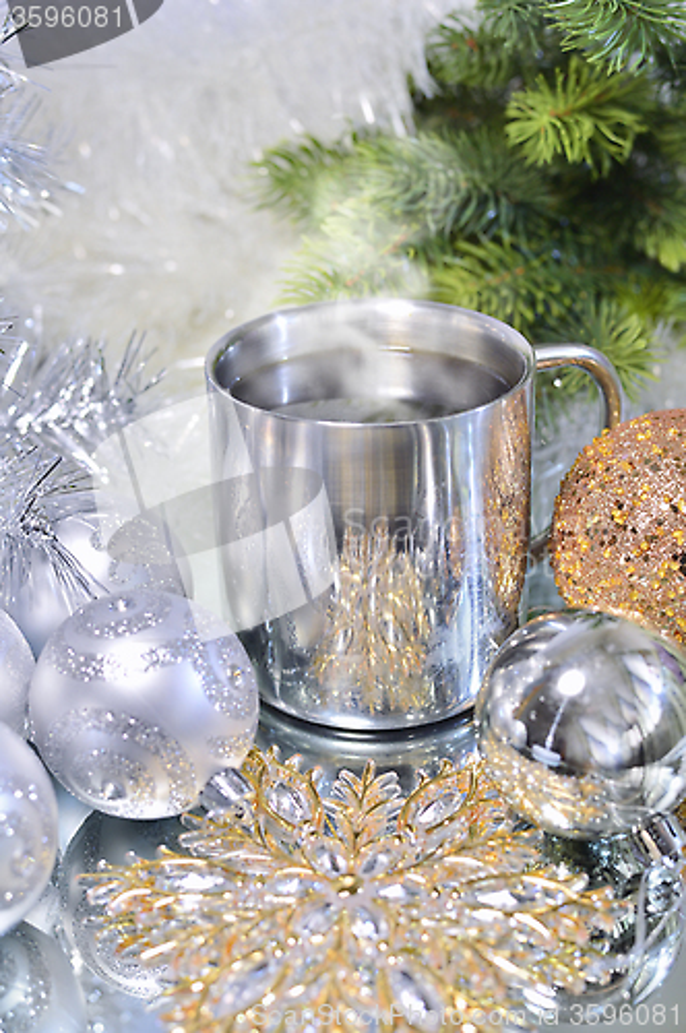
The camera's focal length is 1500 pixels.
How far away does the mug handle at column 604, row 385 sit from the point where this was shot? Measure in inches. 16.2 in
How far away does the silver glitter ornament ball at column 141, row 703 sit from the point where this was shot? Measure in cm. 33.3 cm
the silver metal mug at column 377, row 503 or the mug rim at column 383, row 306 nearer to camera the silver metal mug
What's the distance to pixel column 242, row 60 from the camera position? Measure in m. 0.608 m
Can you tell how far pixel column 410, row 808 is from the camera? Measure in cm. 34.3 cm
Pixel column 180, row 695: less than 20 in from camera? yes
